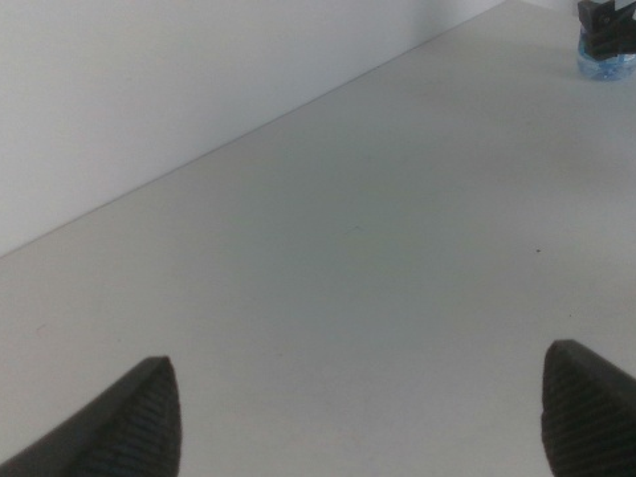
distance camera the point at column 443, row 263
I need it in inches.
19 in

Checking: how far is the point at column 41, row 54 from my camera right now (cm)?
52 cm

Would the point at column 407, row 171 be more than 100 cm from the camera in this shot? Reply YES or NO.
NO

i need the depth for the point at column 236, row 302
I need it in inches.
20 in

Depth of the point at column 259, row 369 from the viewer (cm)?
44 cm

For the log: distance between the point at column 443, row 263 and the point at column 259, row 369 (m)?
0.17 m

